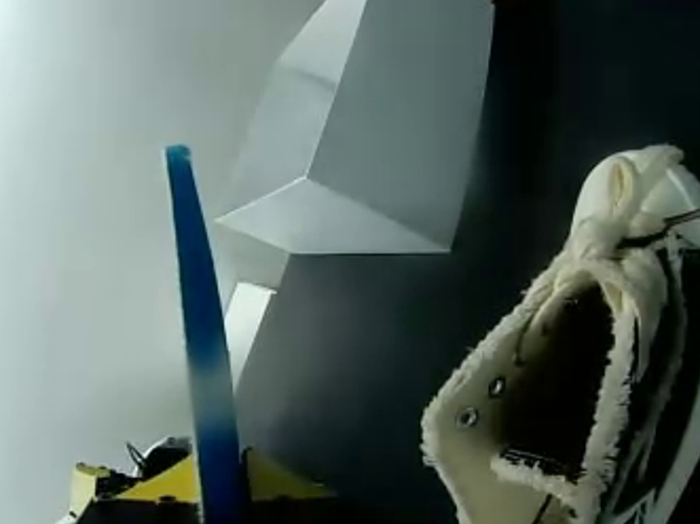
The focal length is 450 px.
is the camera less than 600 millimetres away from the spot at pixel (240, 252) No.
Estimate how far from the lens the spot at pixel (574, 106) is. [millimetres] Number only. 289
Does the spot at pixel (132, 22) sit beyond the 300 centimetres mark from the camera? No.
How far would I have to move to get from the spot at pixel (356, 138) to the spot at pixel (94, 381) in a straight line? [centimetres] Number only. 137.6
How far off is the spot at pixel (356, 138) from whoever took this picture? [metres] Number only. 0.328
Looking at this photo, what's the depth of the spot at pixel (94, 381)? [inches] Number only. 50.6
